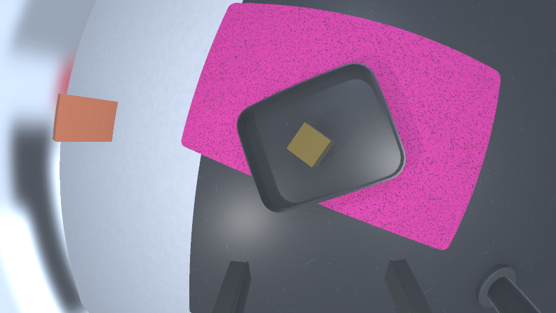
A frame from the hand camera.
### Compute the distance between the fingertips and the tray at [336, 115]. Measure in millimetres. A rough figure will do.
286 mm

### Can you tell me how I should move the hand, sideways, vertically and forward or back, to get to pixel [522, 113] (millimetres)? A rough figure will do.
382 mm right; 87 mm up; 202 mm forward

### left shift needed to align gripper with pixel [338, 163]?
no

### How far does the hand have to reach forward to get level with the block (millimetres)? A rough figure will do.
231 mm

